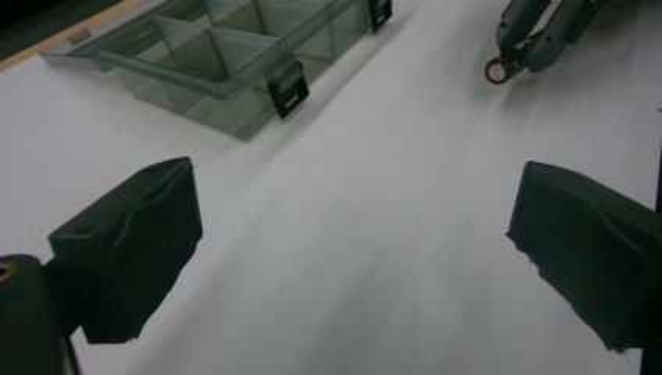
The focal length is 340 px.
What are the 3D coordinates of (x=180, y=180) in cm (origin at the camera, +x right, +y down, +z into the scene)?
(-3.7, -0.2, 8.3)

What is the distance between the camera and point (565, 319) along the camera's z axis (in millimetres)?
119

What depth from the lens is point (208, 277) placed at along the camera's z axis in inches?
5.88

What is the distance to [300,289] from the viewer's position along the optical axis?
14.0cm

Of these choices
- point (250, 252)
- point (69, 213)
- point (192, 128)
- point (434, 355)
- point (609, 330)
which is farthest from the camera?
point (192, 128)

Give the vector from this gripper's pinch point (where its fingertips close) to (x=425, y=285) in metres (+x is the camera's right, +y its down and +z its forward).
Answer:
(0.027, 0.032, 0.022)

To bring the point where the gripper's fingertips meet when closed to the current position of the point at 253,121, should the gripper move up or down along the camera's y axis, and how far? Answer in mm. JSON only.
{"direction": "up", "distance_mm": 46}

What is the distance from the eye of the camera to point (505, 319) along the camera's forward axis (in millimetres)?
122

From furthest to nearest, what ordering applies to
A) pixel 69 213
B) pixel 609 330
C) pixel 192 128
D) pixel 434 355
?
pixel 192 128, pixel 69 213, pixel 434 355, pixel 609 330

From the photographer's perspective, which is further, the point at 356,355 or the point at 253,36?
the point at 253,36

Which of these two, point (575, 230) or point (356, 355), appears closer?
point (575, 230)

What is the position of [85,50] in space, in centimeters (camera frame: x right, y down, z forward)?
(-23.6, -13.1, 32.4)

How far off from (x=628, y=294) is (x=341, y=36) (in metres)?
0.229

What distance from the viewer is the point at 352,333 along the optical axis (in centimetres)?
12.6

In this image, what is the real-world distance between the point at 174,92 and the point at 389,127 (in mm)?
138

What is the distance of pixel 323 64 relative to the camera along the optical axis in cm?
24.2

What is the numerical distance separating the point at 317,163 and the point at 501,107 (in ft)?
0.369

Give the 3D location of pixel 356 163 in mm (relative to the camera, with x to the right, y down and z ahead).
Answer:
(15, -13, 182)

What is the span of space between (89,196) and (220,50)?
12.4cm

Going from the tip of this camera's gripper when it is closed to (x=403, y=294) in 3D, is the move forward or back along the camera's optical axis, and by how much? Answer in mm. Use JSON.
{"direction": "forward", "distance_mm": 20}

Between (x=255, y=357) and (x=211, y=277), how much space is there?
0.136 ft

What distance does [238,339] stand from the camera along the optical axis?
0.130m

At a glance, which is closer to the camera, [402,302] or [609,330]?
[609,330]

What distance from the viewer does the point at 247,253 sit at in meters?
0.155

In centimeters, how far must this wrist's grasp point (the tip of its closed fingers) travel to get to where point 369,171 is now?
6.8

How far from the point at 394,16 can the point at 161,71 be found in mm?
197

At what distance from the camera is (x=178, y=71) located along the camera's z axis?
190 millimetres
